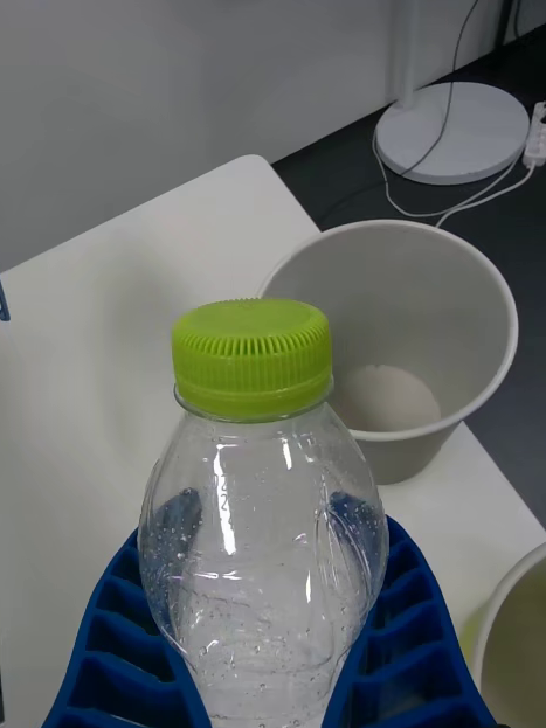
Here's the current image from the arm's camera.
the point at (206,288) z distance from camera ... 72 cm.
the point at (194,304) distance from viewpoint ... 71 cm.
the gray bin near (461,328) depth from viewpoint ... 44 cm.
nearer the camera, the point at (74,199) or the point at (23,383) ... The point at (23,383).
